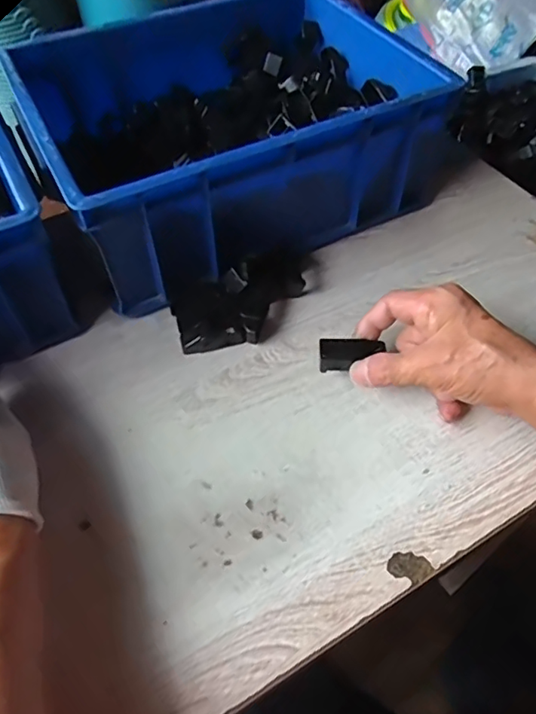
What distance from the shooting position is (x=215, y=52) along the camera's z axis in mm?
576

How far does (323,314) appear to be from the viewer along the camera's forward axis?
1.544 feet

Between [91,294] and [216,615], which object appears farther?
[91,294]

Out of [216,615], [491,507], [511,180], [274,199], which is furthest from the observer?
[511,180]

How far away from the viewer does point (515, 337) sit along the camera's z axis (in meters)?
0.352

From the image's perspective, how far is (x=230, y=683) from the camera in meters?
0.311

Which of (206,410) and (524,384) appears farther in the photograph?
(206,410)

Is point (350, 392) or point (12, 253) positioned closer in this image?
point (12, 253)

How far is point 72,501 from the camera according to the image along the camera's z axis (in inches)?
14.48

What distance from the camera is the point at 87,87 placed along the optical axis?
55.2 centimetres

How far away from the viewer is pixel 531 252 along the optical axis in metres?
0.511

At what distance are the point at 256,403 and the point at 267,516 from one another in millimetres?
88

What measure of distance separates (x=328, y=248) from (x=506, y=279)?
163 millimetres

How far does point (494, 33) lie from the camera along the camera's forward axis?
1.225m

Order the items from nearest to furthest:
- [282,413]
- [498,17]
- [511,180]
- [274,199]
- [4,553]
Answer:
[4,553] < [282,413] < [274,199] < [511,180] < [498,17]

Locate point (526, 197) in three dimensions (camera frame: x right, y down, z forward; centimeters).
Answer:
(26.3, -16.2, 55.0)

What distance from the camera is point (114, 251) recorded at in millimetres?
408

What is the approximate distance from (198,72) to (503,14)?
956 millimetres

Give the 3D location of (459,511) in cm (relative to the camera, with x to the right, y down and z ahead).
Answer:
(12.8, 10.3, 36.7)

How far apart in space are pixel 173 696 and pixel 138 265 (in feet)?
0.961

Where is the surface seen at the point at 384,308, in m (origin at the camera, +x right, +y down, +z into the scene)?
(0.087, -0.036, 0.405)

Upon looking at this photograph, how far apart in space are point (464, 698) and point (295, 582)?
26.45 inches

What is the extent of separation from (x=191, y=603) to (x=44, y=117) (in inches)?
18.73
